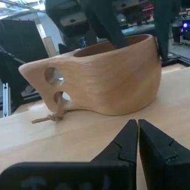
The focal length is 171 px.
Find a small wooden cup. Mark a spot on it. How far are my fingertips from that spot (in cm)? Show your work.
Where the fingertips would meet: at (136, 124), depth ≈ 10.9 cm
Small wooden cup: at (104, 74), depth ≈ 14.5 cm
Forward = object depth − fingertip depth = 14.5 − 10.9 = 3.6 cm
Right of the fingertips ≈ -2.4 cm
Down from the fingertips ≈ -3.7 cm
Total distance = √(forward² + right² + down²) = √(3.6² + (-2.4)² + (-3.7)²) = 5.7 cm
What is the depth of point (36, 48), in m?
3.627
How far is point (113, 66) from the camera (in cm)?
14.3
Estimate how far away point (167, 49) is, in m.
0.164
